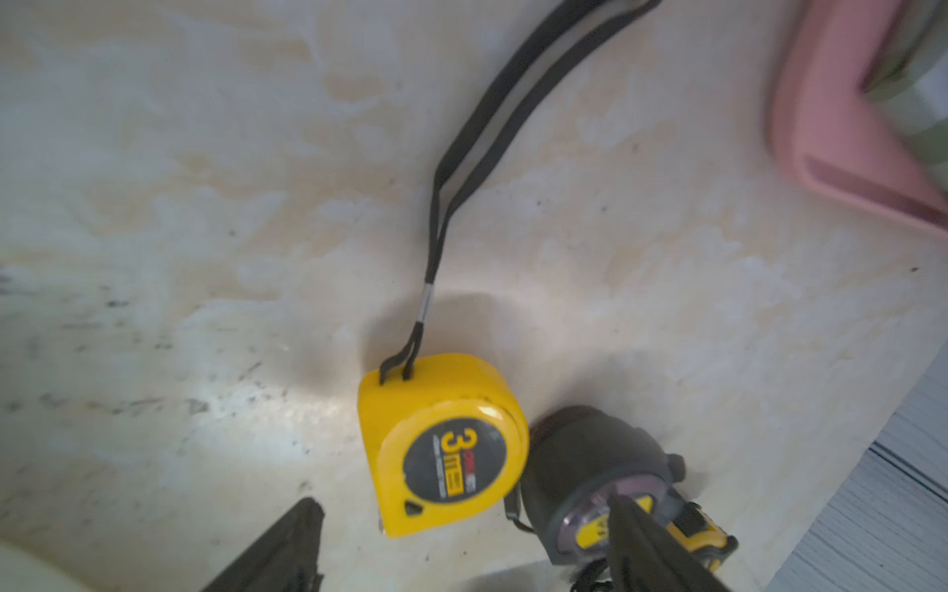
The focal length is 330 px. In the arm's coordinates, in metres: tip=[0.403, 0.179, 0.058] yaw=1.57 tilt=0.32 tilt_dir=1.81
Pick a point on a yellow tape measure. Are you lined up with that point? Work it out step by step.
Yellow tape measure: pixel (442, 445)
Spot straight below the gripper: (456, 465)
Gap right in the image ~ -0.004 m
Gap up in the image ~ 0.009 m
Image right, in the arm's axes = (cos(yaw), sin(yaw)) = (cos(1.57), sin(1.57)) = (0.001, 1.000)
Image up, in the arm's axes = (-sin(yaw), cos(yaw)) = (-1.000, 0.001)
Move = gap right * image right + gap up * image up = -0.004 * (0.001, 1.000) + 0.009 * (-1.000, 0.001) = (-0.009, -0.004) m
New position = tip + move = (0.403, 0.179) + (-0.009, -0.004) = (0.394, 0.175) m
Distance to move = sqrt((-0.009)**2 + (-0.004)**2) = 0.010 m
Lined up (within 0.02 m)? 0.010 < 0.02, so yes
